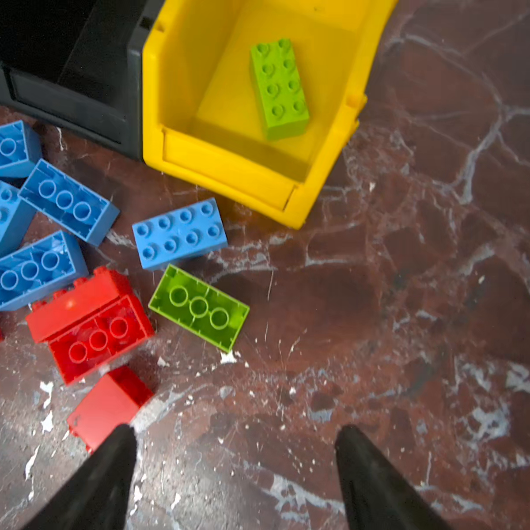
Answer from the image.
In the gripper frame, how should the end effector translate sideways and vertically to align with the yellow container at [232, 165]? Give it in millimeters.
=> Left: 3 millimeters; up: 55 millimeters.
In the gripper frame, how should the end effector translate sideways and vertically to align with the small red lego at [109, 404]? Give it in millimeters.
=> Left: 82 millimeters; down: 74 millimeters.
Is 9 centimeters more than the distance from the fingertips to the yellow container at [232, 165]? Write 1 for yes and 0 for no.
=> 0
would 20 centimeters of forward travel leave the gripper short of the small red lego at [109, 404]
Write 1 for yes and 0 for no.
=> 0
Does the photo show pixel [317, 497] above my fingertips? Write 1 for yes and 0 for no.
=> 0.
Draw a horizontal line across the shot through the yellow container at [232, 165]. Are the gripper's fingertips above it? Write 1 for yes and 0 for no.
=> 0.
